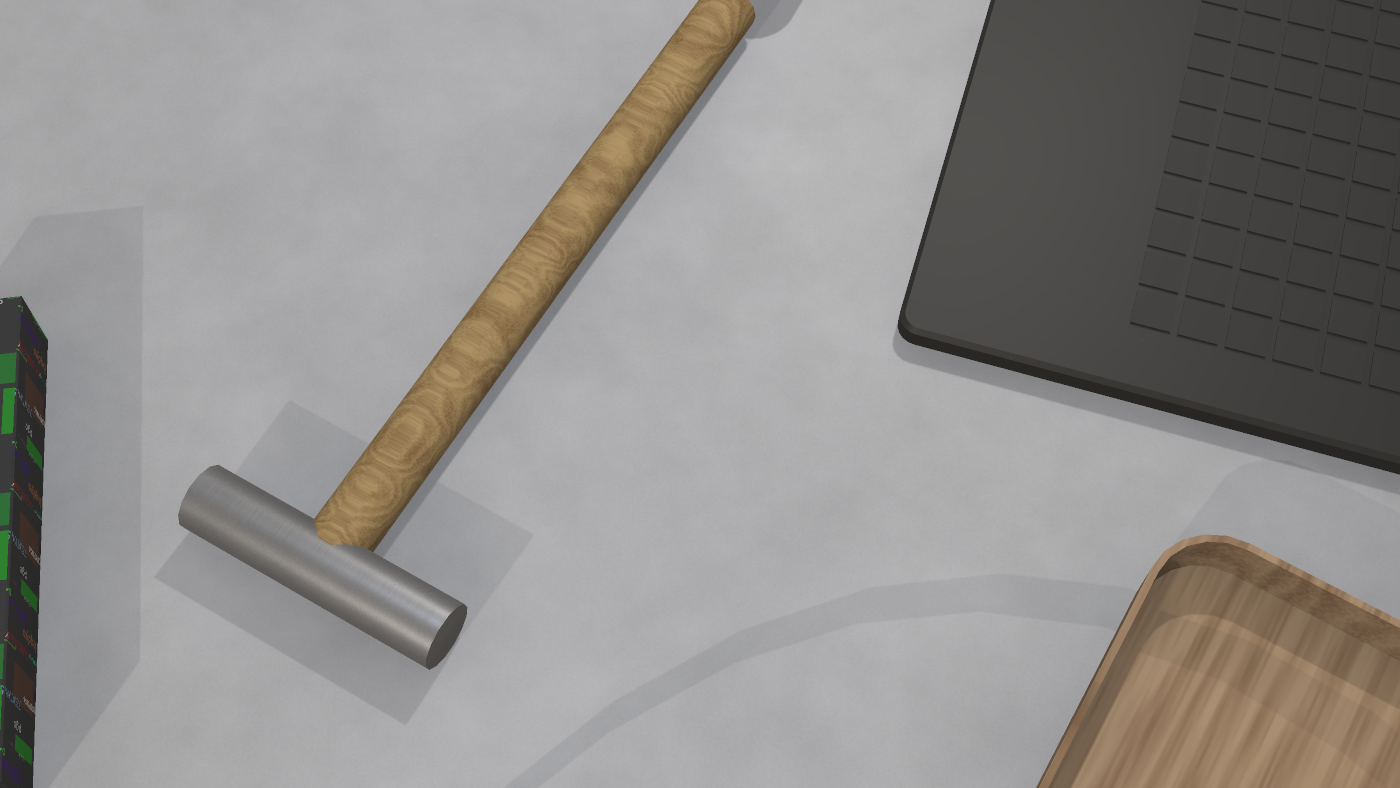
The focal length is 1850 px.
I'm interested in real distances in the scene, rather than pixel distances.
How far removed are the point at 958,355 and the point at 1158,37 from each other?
18.2cm

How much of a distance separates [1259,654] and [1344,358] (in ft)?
0.42

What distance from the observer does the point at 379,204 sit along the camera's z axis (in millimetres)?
772

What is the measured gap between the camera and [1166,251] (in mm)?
753

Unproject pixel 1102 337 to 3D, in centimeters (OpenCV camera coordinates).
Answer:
(16.0, -2.2, 73.4)

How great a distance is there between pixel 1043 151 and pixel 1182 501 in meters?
0.16

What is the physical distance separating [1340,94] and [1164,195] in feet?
0.32

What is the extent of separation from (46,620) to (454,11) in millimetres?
317

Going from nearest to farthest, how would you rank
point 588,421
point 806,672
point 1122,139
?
1. point 806,672
2. point 588,421
3. point 1122,139

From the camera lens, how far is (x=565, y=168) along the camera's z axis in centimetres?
78.2

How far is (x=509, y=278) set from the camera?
0.73m

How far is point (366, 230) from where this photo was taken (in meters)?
0.77

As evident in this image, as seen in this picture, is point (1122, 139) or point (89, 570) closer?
point (89, 570)

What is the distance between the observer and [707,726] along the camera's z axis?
0.67m

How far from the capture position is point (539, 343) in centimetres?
74.2

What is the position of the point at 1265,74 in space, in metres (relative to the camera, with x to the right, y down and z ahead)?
(0.243, -0.137, 0.795)

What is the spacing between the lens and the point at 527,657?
68.0 centimetres

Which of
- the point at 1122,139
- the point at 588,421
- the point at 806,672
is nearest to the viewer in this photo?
the point at 806,672

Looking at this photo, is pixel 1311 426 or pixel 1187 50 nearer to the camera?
pixel 1311 426

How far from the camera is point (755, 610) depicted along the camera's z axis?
27.19 inches

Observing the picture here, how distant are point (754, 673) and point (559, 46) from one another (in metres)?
0.30

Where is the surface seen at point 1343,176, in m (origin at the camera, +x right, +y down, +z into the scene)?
(0.268, -0.091, 0.771)

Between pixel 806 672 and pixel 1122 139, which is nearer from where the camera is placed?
pixel 806 672
